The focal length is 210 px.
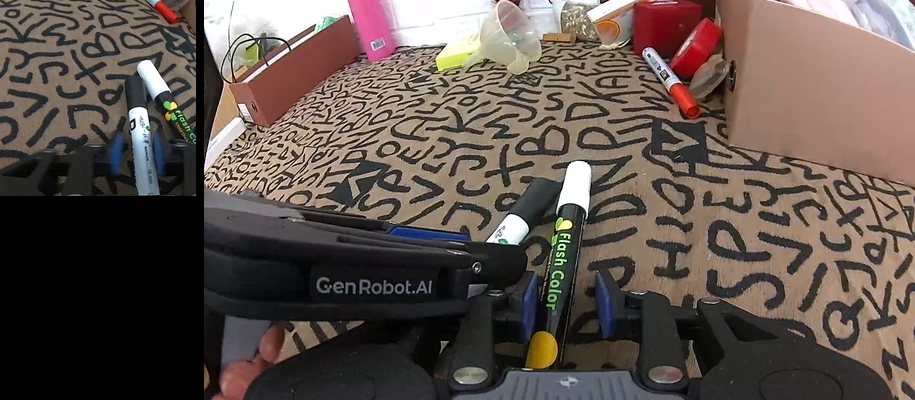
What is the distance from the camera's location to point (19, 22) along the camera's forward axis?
0.753 feet

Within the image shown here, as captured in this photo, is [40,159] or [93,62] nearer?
[40,159]

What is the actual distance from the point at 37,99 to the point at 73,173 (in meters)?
0.109

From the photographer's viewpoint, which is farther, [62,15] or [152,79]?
[62,15]

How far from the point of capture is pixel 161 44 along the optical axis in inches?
9.57

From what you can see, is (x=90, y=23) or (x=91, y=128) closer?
(x=91, y=128)

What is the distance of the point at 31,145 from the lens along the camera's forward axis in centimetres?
15.3

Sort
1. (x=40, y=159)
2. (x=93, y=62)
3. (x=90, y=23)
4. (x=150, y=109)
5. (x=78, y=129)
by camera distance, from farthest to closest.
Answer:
1. (x=90, y=23)
2. (x=93, y=62)
3. (x=150, y=109)
4. (x=78, y=129)
5. (x=40, y=159)

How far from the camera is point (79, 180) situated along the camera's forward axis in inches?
2.94

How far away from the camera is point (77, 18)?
24.9cm

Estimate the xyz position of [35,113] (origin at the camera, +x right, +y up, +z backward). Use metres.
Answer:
(-0.051, -0.013, -0.169)

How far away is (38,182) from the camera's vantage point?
7.5cm

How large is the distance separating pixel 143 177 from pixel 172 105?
0.074 metres

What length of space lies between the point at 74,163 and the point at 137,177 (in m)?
0.055

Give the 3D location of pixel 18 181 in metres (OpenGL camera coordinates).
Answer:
(-0.031, -0.031, -0.073)

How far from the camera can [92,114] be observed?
178 mm

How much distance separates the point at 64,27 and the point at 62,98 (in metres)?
0.097

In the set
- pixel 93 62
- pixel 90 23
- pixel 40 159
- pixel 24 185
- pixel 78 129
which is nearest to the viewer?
pixel 24 185

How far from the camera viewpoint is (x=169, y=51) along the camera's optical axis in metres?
0.236

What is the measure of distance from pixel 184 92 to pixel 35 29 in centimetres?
17.6

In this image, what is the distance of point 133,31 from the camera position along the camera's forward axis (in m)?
0.254

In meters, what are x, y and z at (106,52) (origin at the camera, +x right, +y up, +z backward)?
(0.009, 0.048, -0.224)
